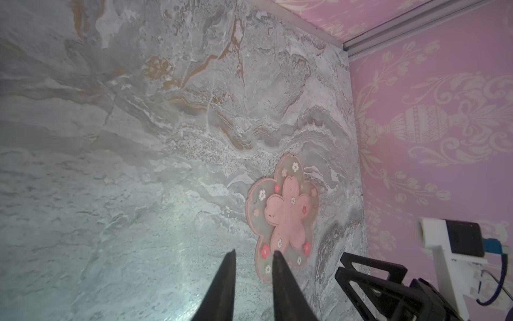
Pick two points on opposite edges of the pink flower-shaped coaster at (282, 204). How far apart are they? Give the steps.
True size ≈ 13.3 cm
Edges: (275, 170), (293, 266)
Size in the image = √((293 − 275)² + (266 − 170)²) = 98 px
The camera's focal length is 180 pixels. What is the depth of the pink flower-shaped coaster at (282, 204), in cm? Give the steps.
Depth = focal length × true size ÷ size in the image = 180 × 13.3 ÷ 98 = 24.4 cm
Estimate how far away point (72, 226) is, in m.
0.112
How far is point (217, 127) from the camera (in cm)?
18.5
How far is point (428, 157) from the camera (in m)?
0.401
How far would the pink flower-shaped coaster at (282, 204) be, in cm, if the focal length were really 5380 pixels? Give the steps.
Depth = focal length × true size ÷ size in the image = 5380 × 13.3 ÷ 98 = 730.1 cm
